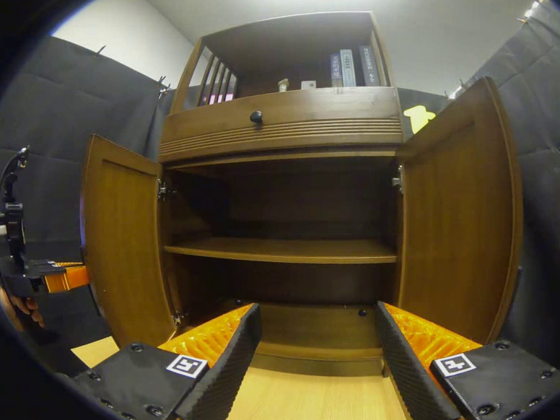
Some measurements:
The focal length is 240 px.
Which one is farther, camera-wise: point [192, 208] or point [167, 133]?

point [192, 208]

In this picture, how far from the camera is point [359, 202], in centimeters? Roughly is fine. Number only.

70

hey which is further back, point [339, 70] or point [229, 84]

point [229, 84]

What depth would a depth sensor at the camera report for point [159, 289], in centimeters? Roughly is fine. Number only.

49

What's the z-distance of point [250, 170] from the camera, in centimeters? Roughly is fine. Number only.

59

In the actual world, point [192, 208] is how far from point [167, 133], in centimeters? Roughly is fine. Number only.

24

